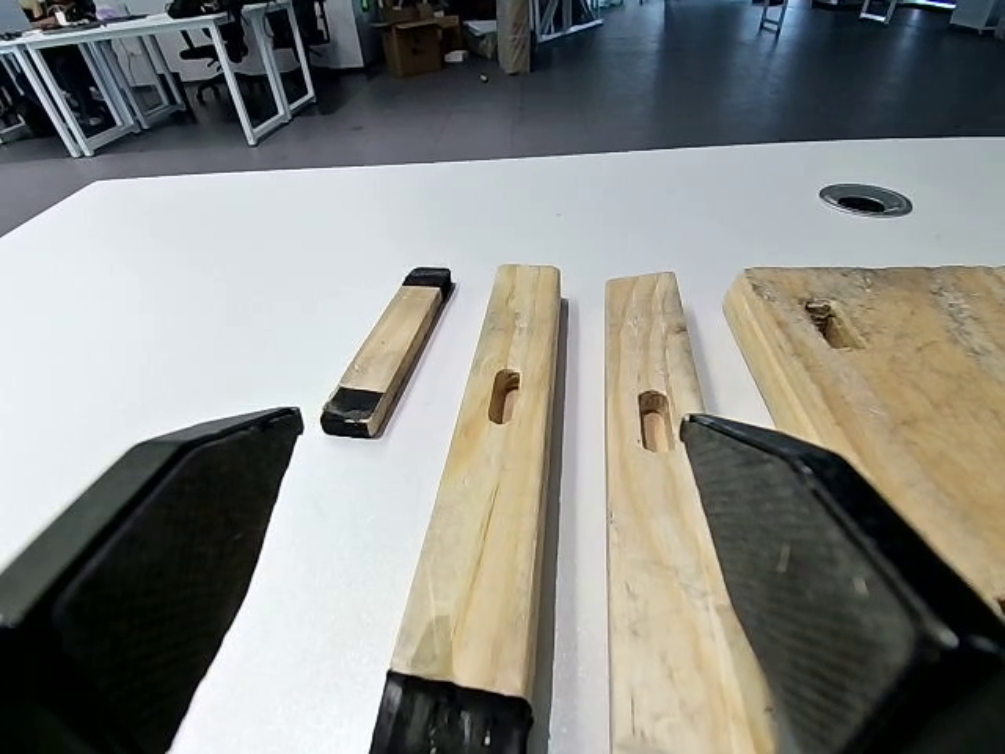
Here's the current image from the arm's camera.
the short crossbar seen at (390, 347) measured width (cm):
3
